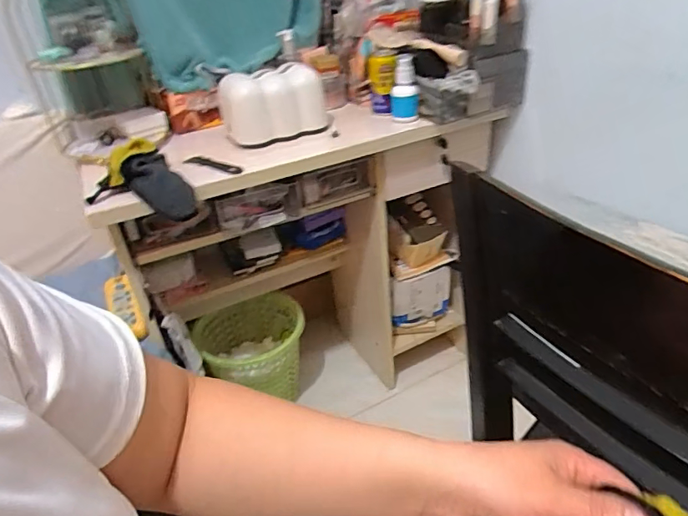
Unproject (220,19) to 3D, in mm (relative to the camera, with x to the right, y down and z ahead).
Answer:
(-282, -541, 1092)

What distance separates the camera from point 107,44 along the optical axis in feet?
2.898

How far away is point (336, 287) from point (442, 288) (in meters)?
0.300

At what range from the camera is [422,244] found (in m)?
1.131

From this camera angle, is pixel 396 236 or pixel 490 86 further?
pixel 396 236

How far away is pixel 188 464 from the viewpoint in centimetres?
31.5

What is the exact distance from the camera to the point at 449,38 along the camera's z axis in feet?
3.022

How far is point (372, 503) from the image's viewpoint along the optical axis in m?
0.306

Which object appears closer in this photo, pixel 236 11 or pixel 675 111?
pixel 675 111

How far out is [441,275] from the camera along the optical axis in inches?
47.75

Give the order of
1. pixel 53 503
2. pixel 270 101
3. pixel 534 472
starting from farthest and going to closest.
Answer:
pixel 270 101, pixel 534 472, pixel 53 503

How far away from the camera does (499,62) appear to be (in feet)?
2.944

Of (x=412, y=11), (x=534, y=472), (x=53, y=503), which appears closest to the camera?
(x=53, y=503)

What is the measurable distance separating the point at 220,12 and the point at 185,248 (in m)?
0.586

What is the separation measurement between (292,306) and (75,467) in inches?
39.73

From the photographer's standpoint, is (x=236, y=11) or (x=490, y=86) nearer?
(x=490, y=86)

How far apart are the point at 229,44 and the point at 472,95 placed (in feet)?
1.820

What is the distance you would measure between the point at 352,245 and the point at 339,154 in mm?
397

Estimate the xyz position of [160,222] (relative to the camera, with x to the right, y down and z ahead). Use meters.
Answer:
(-0.318, -0.062, 0.835)

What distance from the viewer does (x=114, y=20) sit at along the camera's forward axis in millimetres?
886

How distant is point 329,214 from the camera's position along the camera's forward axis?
1.150m

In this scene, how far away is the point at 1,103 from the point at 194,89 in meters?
0.581

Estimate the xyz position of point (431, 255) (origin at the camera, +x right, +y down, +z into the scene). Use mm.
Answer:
(214, -7, 1179)
